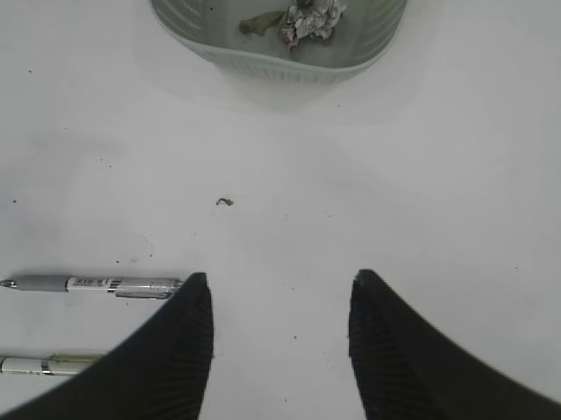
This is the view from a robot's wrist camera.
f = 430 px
- How far apart sideways are the gripper tips and the basket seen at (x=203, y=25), and in what direction? Measure in metres.
- left: 0.052 meters
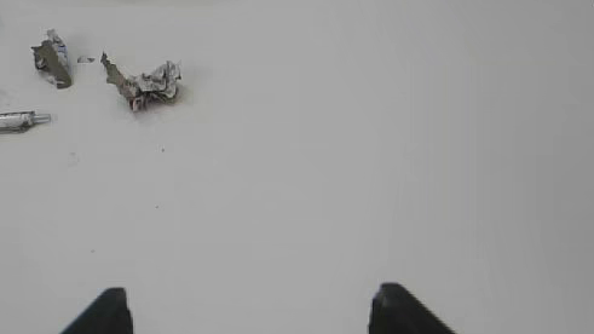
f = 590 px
- How far apart sideways are the gripper tips and the paper scrap seen at (x=159, y=86), and in what direction? Measure in metres.
- left: 0.063 meters
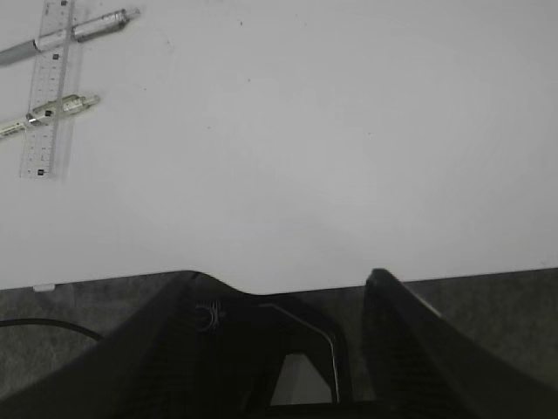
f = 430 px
- How far apart sideways are the gripper tips and the grey pen seen at (x=111, y=22), and in what direction? Measure in metres.
- left: 0.135 meters
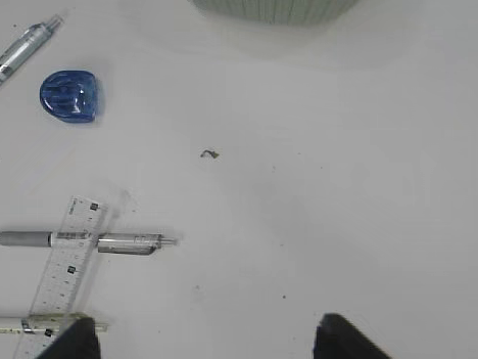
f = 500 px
- How far apart sideways are the gripper tips and the ruler, and in what direction? Measure in metres.
- left: 0.099 meters
